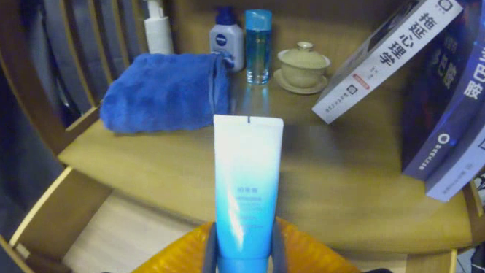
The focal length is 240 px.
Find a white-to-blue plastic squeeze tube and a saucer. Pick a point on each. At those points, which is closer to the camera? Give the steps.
White-to-blue plastic squeeze tube: pixel (248, 135), depth ≈ 11.7 cm
Saucer: pixel (286, 85), depth ≈ 36.4 cm
Compare the depths: 11.7 < 36.4
Closer to the camera: white-to-blue plastic squeeze tube
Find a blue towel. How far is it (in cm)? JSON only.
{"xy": [167, 95], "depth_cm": 26.7}
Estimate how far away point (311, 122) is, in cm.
31.4
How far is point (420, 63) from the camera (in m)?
0.33
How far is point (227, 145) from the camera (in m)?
0.12
